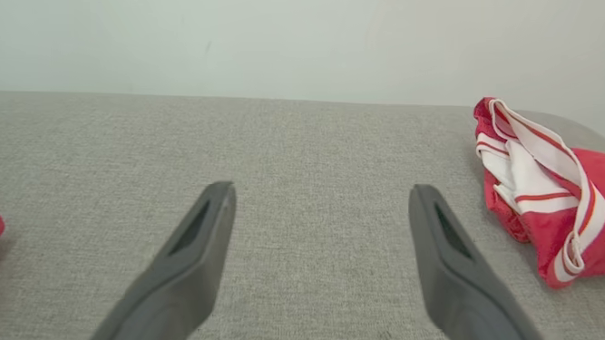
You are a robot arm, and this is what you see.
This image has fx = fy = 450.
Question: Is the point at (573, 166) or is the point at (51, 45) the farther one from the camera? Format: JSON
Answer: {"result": "point at (51, 45)"}

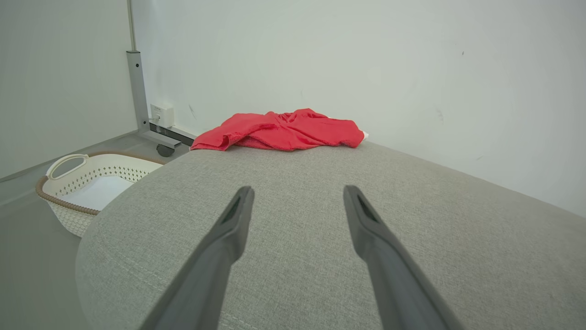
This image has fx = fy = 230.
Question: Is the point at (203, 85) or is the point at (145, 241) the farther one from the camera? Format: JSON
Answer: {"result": "point at (203, 85)"}

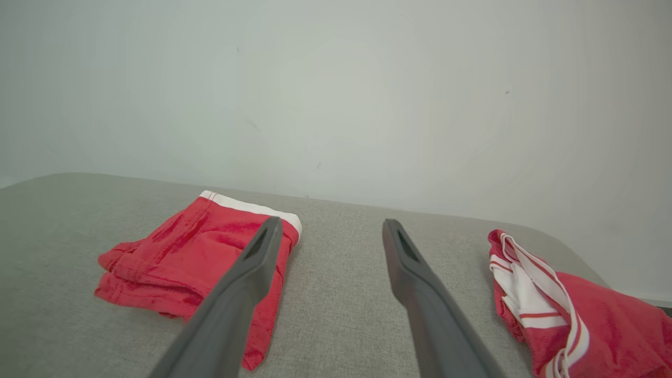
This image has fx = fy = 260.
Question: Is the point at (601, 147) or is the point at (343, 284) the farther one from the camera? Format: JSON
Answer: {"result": "point at (601, 147)"}

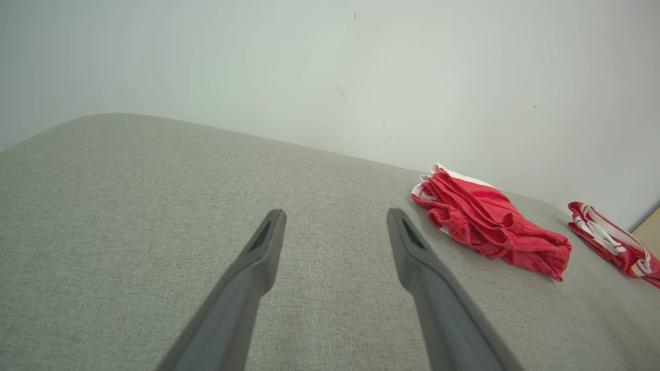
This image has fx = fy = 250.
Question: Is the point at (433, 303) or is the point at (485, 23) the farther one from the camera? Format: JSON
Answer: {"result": "point at (485, 23)"}

